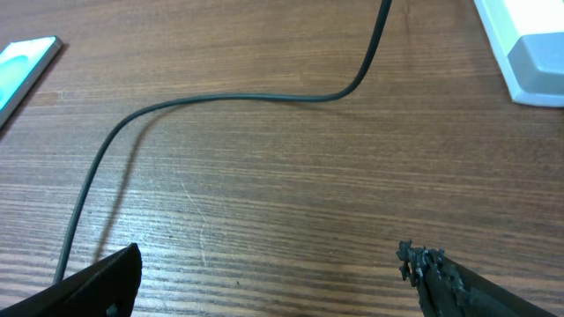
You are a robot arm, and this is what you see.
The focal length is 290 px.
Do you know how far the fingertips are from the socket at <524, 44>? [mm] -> 176
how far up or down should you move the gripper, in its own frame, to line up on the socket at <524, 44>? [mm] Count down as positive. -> -63
